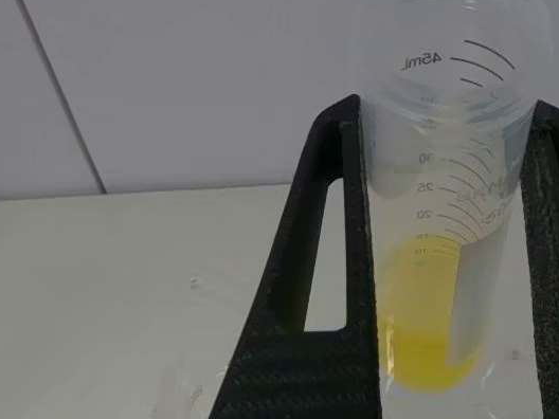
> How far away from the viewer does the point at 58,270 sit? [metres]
0.440 metres
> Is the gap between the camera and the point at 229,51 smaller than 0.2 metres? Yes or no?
no
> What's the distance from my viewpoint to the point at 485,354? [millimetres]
350 millimetres
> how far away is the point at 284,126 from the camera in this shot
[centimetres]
42.9 centimetres
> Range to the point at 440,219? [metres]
0.118 metres
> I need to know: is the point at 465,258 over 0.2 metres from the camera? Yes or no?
no
